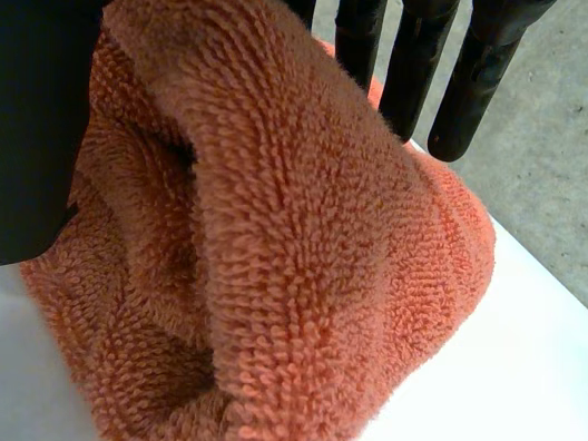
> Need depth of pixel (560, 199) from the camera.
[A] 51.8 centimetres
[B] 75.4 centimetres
[A]
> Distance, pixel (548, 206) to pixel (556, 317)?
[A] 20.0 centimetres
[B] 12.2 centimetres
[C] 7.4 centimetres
[A]
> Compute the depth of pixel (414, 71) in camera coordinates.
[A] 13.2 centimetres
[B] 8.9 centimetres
[A]
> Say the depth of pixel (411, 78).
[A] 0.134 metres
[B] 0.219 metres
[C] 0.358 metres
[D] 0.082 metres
[A]
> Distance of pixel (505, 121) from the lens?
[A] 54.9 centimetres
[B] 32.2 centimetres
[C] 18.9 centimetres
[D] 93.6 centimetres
[A]
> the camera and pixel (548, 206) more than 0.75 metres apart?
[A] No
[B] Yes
[A]
